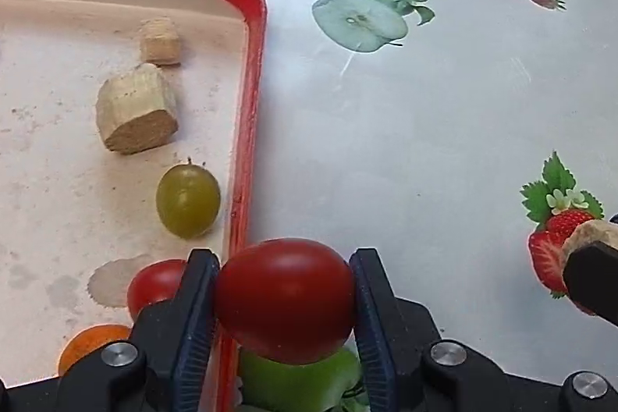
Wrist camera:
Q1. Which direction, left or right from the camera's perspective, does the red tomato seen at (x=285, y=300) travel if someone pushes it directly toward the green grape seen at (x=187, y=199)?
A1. Left.

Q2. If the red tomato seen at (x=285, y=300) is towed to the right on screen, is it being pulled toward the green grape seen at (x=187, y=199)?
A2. No.

